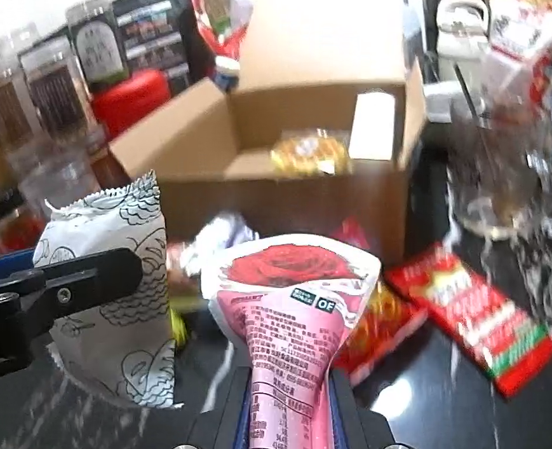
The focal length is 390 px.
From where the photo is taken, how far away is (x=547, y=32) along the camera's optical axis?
1.019ft

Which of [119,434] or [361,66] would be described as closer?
[119,434]

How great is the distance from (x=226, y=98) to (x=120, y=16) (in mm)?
203

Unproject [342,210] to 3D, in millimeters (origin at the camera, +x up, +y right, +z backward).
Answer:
(10, 49, -286)

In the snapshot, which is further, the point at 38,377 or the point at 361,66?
the point at 361,66

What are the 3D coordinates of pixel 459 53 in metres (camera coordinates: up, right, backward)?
(0.311, 0.315, -0.589)

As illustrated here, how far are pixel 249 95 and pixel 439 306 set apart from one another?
372mm

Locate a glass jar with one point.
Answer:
(507, 171)

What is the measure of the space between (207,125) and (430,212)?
27.7 centimetres

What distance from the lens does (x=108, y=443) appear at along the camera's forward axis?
0.21 m

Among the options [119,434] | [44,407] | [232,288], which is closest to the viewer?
[232,288]

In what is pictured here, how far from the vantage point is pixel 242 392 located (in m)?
0.10

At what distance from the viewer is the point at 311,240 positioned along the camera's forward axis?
0.17 metres

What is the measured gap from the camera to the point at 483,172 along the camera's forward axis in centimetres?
27.8

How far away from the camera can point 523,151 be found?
9.87 inches

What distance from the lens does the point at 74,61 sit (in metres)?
0.37

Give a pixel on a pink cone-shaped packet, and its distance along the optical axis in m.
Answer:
(293,349), 0.116 m

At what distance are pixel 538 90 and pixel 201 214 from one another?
38.9 centimetres

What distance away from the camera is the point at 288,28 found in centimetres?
52.0

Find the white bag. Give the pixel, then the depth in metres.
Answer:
[120,298], 0.144 metres

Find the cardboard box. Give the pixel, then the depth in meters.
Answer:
(317, 139), 0.456 meters
